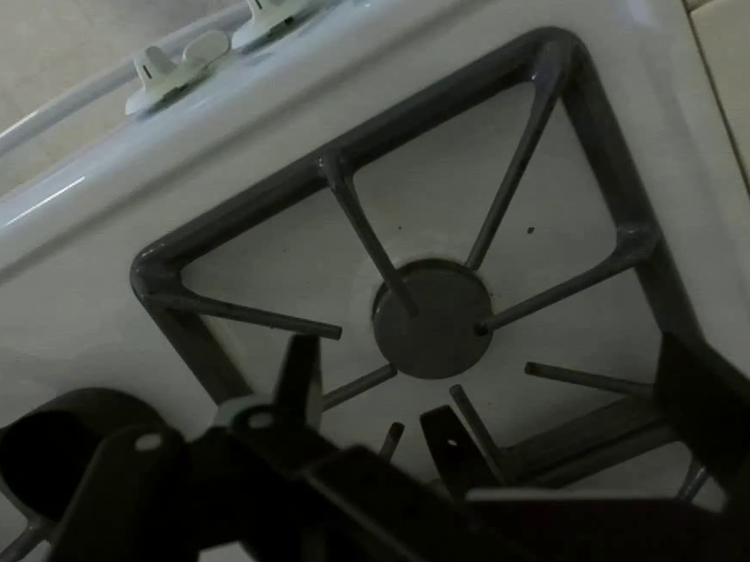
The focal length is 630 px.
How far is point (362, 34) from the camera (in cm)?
28.6
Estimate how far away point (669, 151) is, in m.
0.315
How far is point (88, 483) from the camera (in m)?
0.098
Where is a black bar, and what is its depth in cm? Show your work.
Position in the image: (339, 180)
Endpoints: (326, 155), (410, 315)
Size in pixels = √((410 − 326)² + (315 − 155)²) = 181 px
True size ≈ 9.2 cm
Distance from the camera = focal length × true size / size in pixels = 630 × 9.2 / 181 = 32.0 cm
